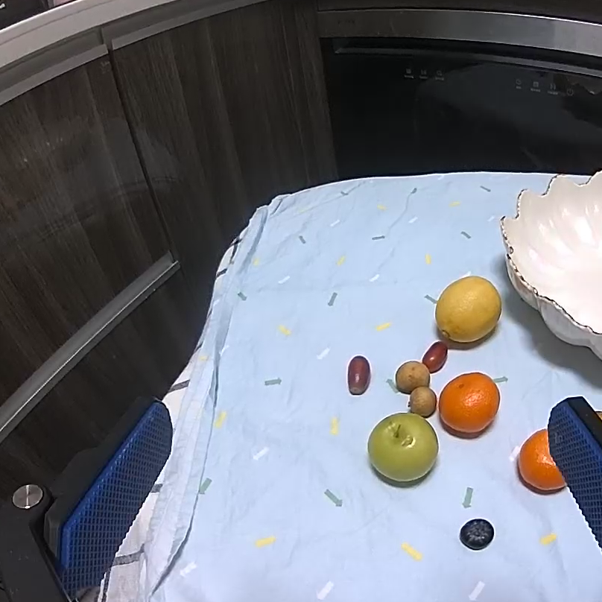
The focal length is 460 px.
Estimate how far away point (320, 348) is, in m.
0.408
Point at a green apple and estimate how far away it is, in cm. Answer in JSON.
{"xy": [404, 444], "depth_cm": 28.2}
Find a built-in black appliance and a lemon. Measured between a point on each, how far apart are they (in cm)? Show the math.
Built-in black appliance: at (429, 91), depth ≈ 72.4 cm
Lemon: at (470, 302), depth ≈ 37.5 cm
Gap across the image ≈ 32.9 cm
Depth gap = 72.4 - 37.5 = 34.9 cm
Distance = √(gap across the image² + depth gap²) = √(32.9² + 34.9²) = 48.0 cm
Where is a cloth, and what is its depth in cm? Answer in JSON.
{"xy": [313, 591], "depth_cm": 23.7}
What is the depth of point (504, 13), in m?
0.579
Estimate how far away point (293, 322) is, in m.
0.436
